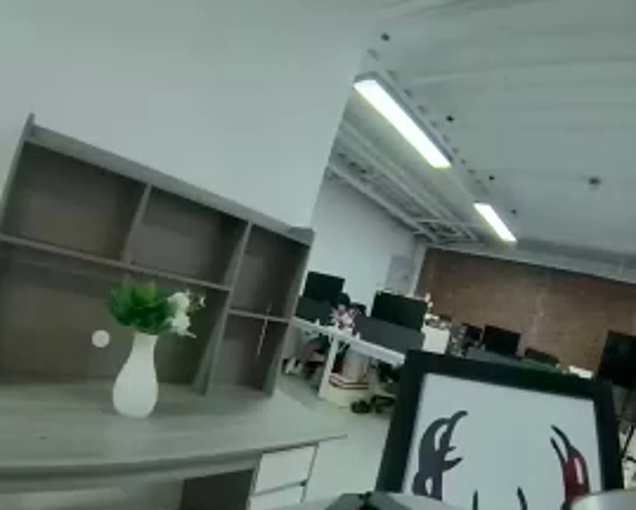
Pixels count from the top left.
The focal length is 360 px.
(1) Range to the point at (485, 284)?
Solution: The camera is 514.0 centimetres from the point at (485, 284).
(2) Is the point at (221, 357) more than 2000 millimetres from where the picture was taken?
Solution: no
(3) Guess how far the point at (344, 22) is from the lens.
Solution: 141.0 centimetres.
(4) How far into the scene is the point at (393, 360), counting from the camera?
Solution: I'd say 292.7 centimetres.
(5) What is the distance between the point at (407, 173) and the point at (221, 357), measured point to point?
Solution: Roughly 363.5 centimetres in a straight line.
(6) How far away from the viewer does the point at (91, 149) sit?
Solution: About 83.2 centimetres from the camera.
